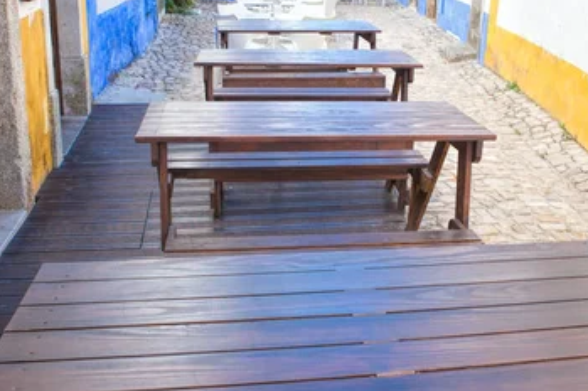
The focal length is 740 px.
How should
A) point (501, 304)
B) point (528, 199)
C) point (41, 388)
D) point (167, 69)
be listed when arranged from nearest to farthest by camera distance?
point (41, 388) → point (501, 304) → point (528, 199) → point (167, 69)

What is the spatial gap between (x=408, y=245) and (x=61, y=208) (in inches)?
95.3

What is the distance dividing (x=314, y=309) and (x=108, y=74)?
6.90 meters

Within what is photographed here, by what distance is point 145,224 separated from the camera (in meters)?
4.48

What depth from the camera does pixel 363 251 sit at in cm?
231

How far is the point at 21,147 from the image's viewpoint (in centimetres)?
450

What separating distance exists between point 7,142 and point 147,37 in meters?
6.77

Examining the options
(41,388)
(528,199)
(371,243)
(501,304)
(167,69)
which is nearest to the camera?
(41,388)

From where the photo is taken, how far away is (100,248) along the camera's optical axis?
13.6 ft

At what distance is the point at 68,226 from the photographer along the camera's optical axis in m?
4.45

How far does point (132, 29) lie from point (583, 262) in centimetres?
824

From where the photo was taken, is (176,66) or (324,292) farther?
(176,66)

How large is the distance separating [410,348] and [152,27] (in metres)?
10.5

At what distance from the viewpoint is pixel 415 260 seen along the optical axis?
88.2 inches

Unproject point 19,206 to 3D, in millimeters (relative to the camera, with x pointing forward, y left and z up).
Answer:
(4587, 1646, -61)

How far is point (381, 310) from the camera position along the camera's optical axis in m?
1.96

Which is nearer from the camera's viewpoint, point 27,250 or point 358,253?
point 358,253

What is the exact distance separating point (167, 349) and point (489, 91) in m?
7.35

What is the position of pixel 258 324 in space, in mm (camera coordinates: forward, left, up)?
(1896, 87, -322)

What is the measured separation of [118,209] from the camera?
4.72 meters

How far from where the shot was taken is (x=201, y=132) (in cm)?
366

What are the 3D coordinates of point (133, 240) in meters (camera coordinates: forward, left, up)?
(4.25, 0.89, -0.25)

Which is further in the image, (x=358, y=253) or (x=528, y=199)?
(x=528, y=199)
